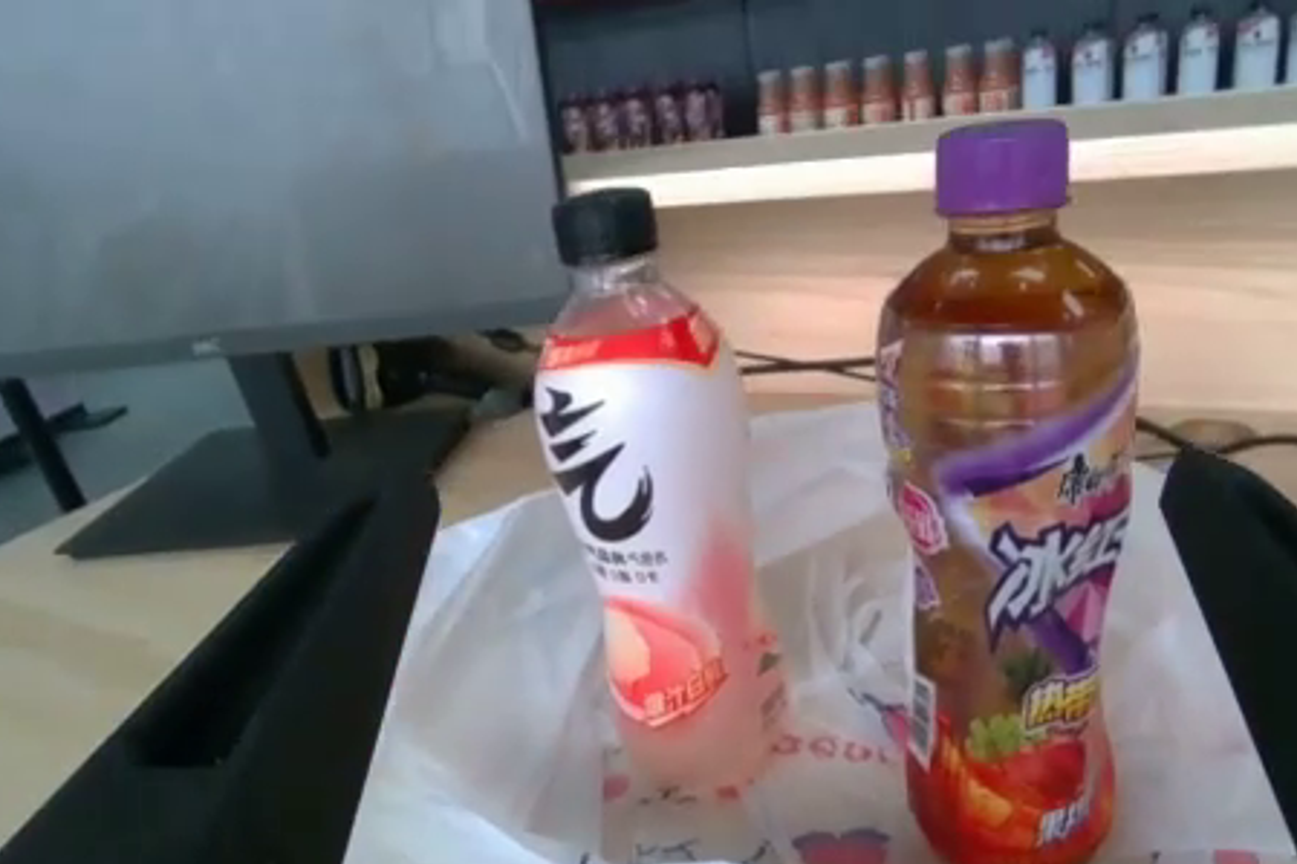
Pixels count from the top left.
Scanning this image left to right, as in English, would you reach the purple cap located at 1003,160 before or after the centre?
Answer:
After
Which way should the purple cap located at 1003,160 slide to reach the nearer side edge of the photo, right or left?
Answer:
Right
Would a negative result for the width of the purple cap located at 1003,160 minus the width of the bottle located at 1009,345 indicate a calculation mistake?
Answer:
No
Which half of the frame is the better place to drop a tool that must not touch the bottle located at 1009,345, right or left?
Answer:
Left
